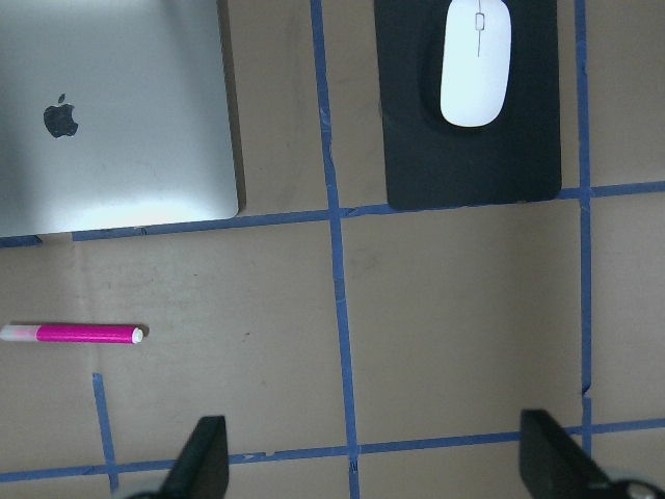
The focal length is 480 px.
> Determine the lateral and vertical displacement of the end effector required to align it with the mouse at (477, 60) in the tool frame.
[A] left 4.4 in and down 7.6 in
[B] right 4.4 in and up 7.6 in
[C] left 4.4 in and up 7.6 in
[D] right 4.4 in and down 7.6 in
B
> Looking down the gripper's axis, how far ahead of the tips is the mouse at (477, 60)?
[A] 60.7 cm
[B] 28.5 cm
B
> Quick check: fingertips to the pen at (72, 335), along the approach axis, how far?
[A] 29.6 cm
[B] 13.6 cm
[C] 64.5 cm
A
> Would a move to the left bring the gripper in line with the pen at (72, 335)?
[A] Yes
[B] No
A
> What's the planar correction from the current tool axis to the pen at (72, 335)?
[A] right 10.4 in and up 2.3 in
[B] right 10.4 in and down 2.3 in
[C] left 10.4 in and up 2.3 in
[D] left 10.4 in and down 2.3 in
D
